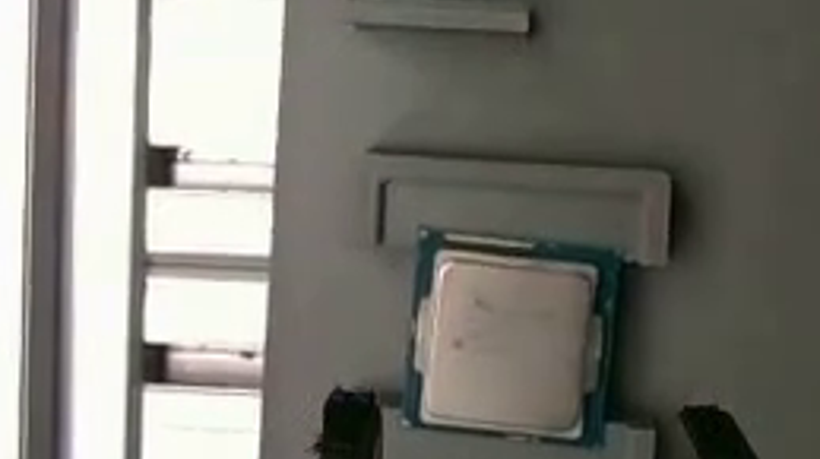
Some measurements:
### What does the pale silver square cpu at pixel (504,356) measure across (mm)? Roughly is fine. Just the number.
34

